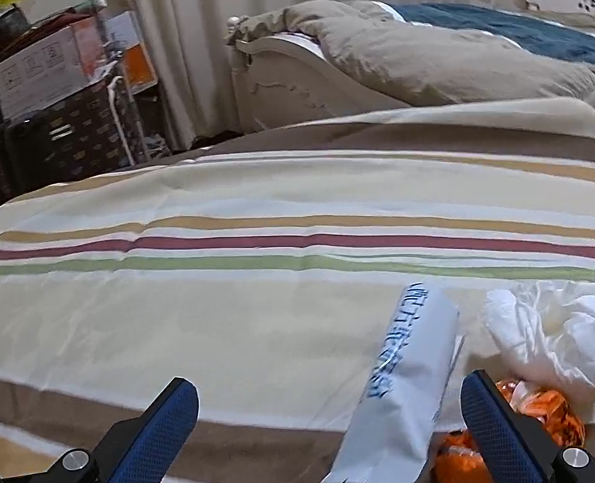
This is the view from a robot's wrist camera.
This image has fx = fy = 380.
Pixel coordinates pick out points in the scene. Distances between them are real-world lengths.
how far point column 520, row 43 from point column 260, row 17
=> 84.2 cm
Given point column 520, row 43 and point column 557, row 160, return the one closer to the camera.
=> Point column 557, row 160
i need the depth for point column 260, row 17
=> 112.2 cm
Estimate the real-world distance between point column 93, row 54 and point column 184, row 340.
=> 118.7 cm
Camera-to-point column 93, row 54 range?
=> 98.4 cm
